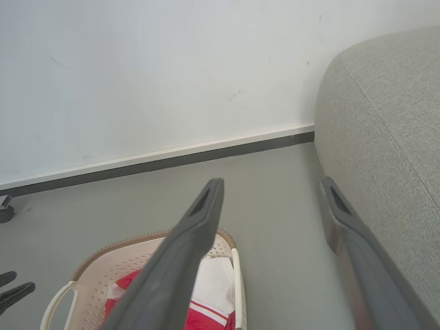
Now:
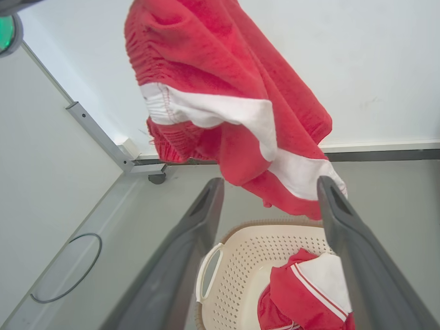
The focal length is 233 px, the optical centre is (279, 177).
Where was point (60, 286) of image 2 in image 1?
out of view
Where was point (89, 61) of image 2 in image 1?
out of view
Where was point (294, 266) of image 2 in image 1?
hidden
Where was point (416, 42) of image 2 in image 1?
[259, 31]
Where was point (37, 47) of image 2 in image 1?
out of view
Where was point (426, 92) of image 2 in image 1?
[281, 81]
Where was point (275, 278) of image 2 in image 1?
hidden
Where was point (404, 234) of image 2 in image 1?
[285, 218]
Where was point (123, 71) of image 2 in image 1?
out of view
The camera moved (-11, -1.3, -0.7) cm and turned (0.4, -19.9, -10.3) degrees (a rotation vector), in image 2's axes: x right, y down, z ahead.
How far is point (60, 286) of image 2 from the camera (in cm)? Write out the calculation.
In image 1: out of view, so can't triangulate
Estimated depth ~ 74.0 cm
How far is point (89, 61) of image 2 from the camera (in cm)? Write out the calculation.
In image 1: out of view, so can't triangulate
Estimated depth ~ 74.9 cm
